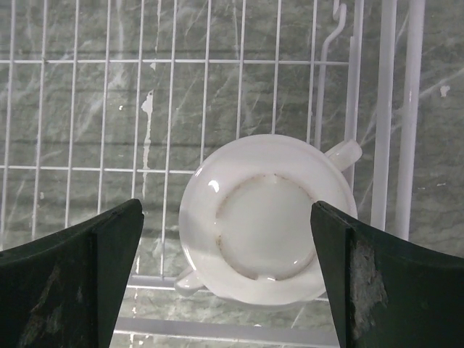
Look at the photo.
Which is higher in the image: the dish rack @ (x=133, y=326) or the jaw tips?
the jaw tips
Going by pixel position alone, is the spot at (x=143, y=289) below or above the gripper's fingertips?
below
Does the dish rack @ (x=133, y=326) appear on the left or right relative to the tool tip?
left
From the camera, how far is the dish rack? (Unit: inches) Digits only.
6.3
